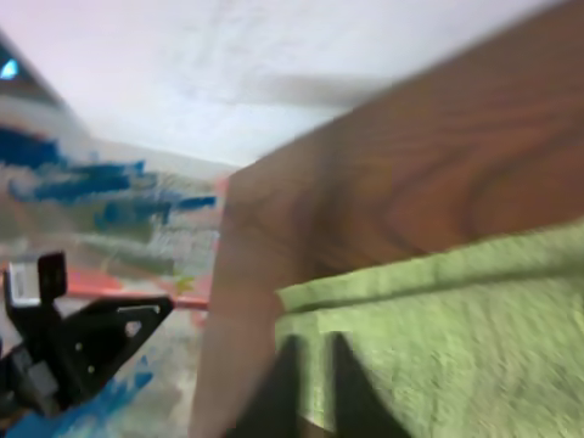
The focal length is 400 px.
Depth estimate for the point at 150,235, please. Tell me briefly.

The point at 150,235 appears at a camera distance of 1152 mm.

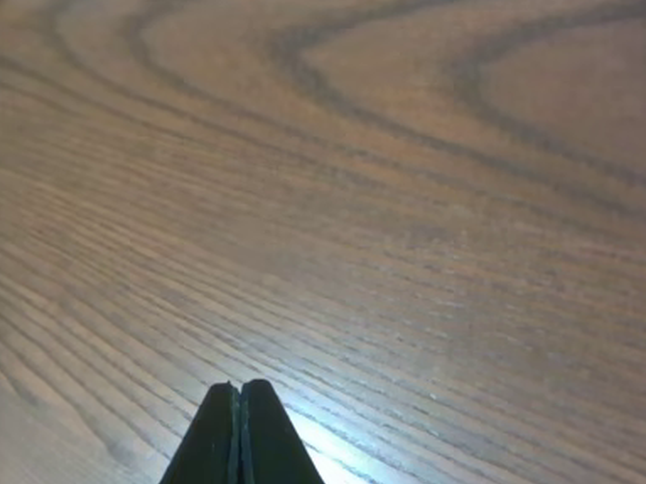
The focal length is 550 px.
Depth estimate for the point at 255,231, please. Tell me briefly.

The point at 255,231 appears at a camera distance of 286 mm.

